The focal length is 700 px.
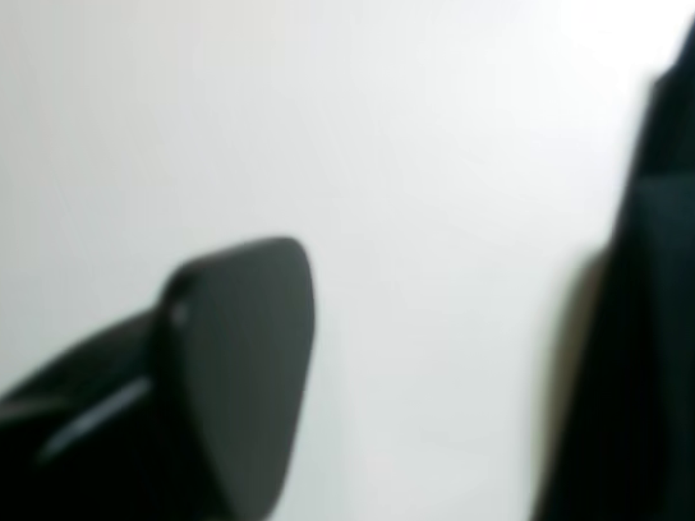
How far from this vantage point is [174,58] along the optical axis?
14.0cm

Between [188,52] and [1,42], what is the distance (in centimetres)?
3.1

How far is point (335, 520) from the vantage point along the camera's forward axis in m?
0.123

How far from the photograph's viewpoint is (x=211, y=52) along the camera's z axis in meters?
0.140

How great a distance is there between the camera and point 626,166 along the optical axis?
124 mm

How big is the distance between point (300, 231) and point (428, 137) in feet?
0.094

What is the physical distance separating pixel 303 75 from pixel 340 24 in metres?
0.012

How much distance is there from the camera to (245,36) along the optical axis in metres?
0.139

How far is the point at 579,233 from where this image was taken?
12.3 cm

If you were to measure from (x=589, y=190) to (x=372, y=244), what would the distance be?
0.135ft

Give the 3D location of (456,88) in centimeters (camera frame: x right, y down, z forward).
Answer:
(2.1, -3.2, 13.2)

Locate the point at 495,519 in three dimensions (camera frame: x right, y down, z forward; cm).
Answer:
(2.5, 4.6, 11.8)

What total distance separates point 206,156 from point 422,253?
0.042m

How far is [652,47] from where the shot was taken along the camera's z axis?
0.417 ft

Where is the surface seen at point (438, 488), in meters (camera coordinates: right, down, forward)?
(0.016, 0.040, 0.121)

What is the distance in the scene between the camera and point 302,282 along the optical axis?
0.390 ft

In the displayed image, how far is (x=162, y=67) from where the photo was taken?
14.1 centimetres

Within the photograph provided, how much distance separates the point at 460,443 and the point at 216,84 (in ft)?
0.255
